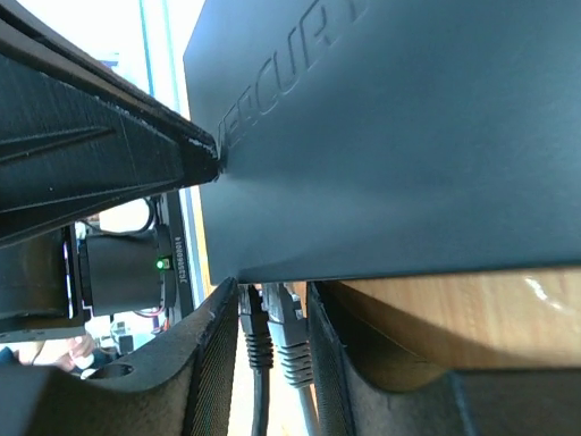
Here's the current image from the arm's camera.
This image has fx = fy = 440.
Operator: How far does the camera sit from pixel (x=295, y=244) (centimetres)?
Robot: 10.6 centimeters.
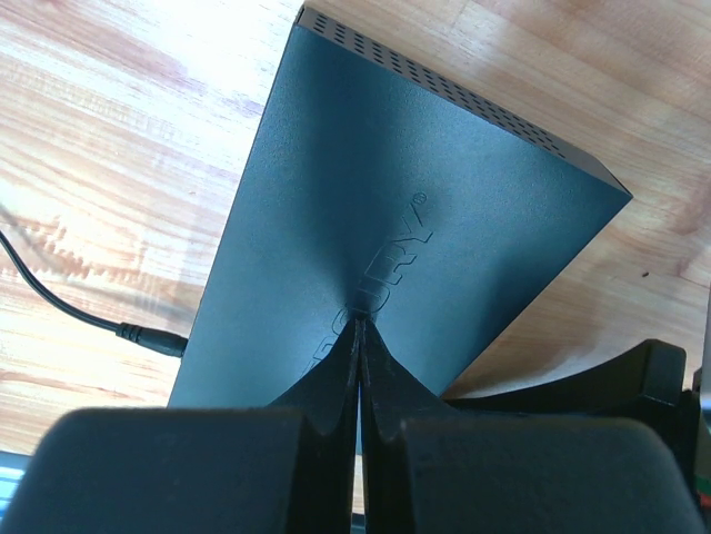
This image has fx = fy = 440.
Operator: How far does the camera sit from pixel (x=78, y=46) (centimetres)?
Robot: 11.4 centimeters.
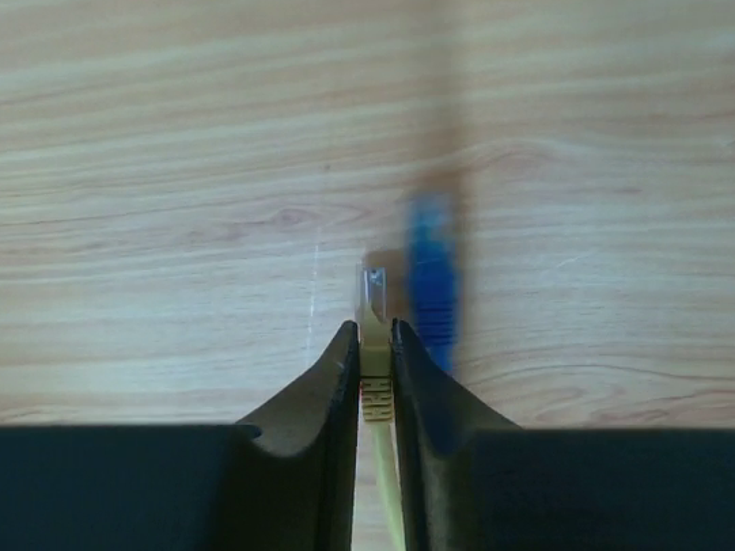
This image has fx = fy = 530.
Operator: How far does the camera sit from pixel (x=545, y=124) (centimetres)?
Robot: 13.4 centimeters.
